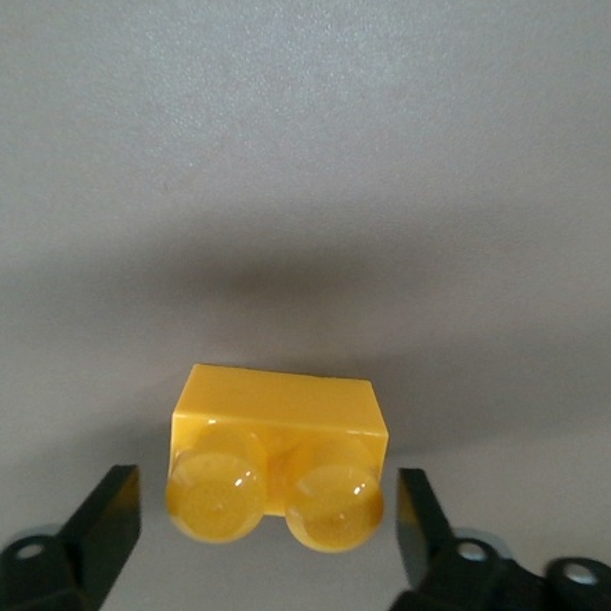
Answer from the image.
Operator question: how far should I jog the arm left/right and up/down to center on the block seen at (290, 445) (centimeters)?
right: 0.7cm; up: 1.8cm

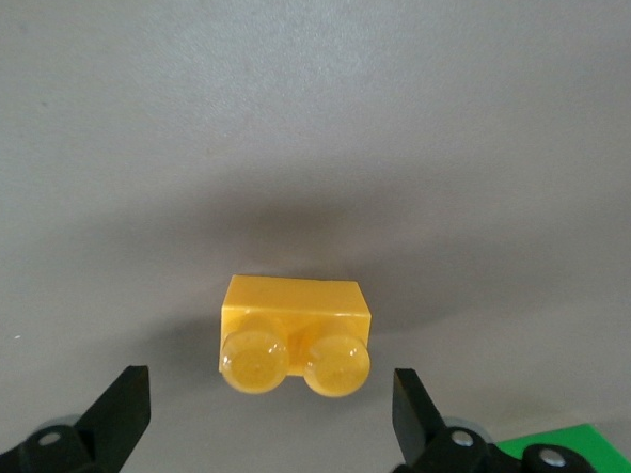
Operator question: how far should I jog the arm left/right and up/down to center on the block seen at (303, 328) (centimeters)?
right: 1.2cm; up: 1.8cm

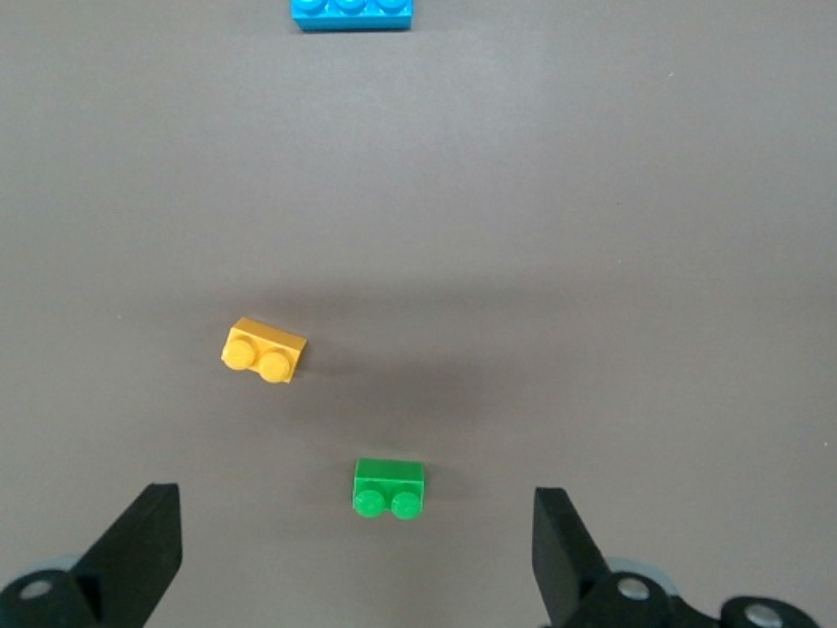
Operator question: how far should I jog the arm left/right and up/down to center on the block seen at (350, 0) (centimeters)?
left: 2.6cm; up: 24.4cm

